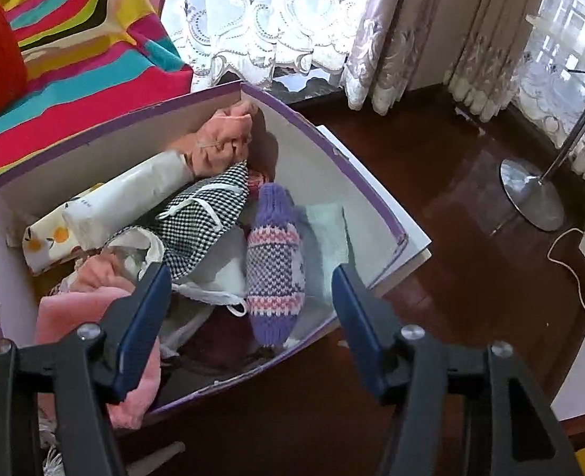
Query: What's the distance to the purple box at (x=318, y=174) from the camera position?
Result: About 30.8 cm
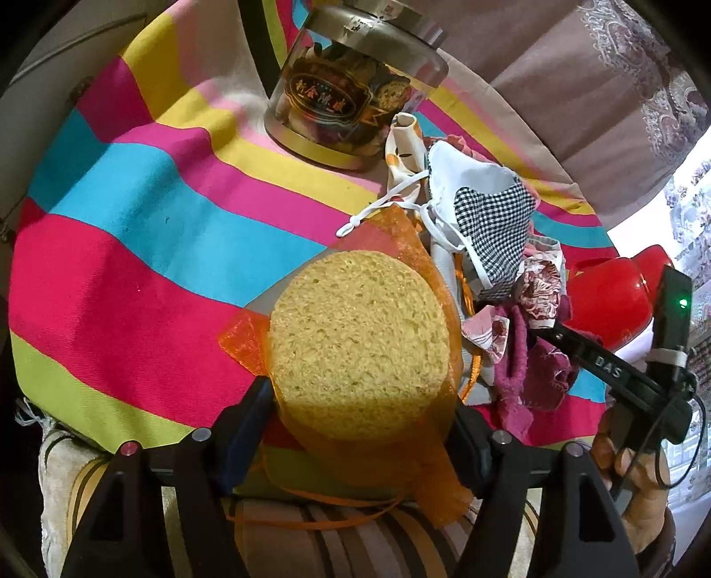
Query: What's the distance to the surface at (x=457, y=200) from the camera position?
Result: About 15.2 cm
